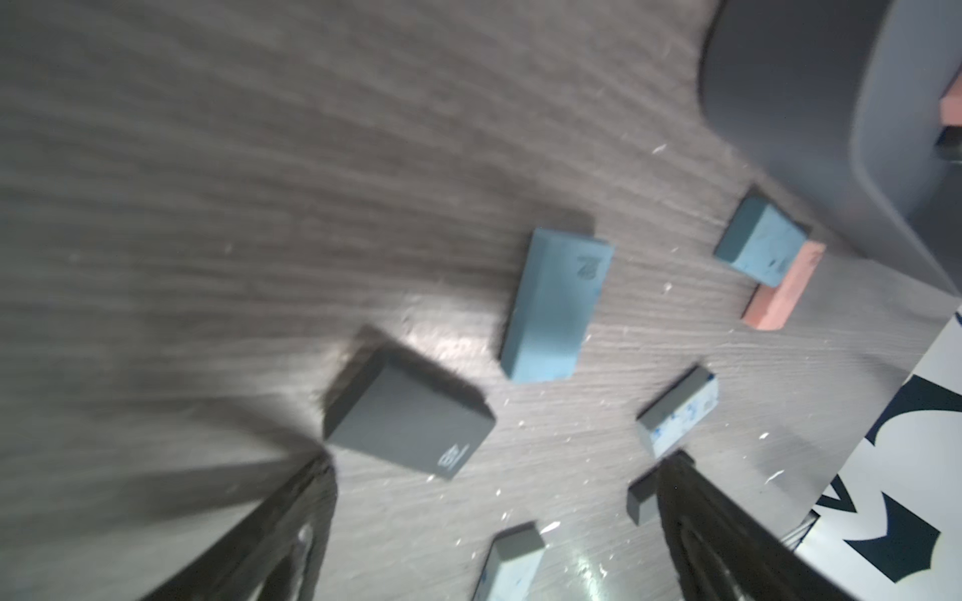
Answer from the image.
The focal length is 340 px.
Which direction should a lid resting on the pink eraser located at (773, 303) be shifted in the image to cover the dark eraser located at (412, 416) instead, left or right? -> Left
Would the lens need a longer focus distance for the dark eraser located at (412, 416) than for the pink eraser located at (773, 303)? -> No
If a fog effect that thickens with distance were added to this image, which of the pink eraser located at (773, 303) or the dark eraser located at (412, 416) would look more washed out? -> The pink eraser
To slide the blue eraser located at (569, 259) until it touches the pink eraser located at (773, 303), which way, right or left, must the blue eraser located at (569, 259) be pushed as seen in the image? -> Right
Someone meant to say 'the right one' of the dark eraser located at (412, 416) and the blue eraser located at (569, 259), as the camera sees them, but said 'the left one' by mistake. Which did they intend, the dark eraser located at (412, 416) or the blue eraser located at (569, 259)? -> The blue eraser
